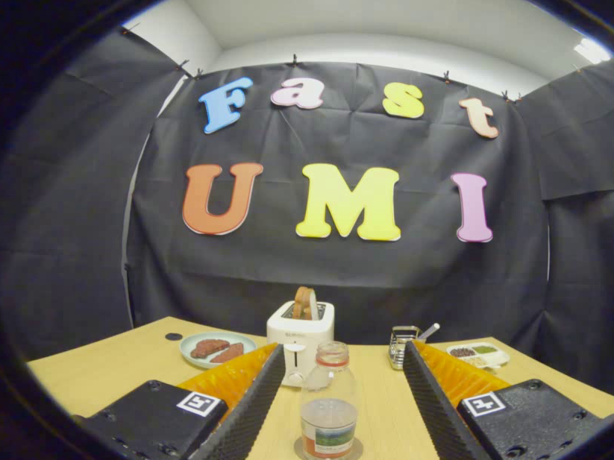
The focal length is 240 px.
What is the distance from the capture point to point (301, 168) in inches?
33.22

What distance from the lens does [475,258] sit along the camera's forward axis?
2.290 feet

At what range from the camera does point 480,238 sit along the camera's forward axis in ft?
2.307

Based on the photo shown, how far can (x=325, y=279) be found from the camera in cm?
74.0

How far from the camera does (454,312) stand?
674mm

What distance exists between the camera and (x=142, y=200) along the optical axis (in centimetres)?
89.4

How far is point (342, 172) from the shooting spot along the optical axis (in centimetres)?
82.7

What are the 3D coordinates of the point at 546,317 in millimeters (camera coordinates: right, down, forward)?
(979, 397, 571)

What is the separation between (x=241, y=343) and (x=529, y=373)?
0.734 metres

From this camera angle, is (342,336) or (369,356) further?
(342,336)

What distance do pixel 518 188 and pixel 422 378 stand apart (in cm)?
107.3

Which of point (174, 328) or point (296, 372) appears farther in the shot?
point (174, 328)

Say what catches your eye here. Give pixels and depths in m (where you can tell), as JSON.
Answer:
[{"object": "bottle", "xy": [328, 405], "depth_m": 0.162}, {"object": "small tray", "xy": [478, 355], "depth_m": 0.425}, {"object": "white toaster", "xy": [300, 335], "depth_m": 0.380}, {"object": "plate", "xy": [186, 350], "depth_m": 0.471}, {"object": "wooden table", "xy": [383, 437]}, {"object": "round coaster", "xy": [303, 452]}]

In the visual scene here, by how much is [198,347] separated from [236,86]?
1.253 meters

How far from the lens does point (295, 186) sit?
829 mm

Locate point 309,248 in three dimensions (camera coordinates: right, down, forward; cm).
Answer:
(0.6, 6.7, 77.2)

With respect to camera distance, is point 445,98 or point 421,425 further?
point 445,98

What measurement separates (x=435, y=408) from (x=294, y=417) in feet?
1.071
